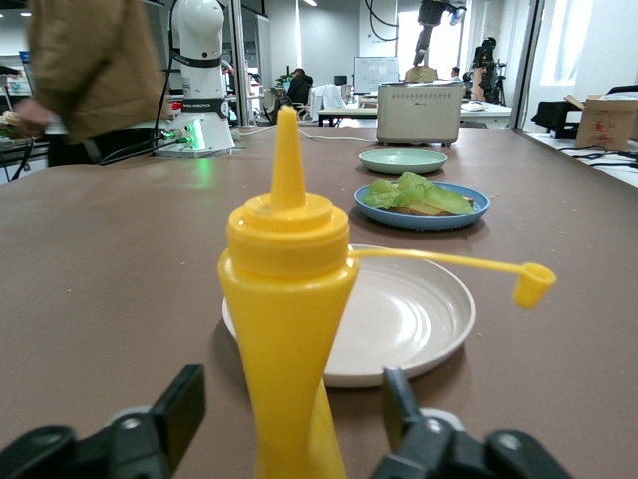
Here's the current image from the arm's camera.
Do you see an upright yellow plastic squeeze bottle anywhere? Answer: Yes.
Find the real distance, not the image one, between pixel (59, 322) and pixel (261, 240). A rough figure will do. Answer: 0.31 metres.
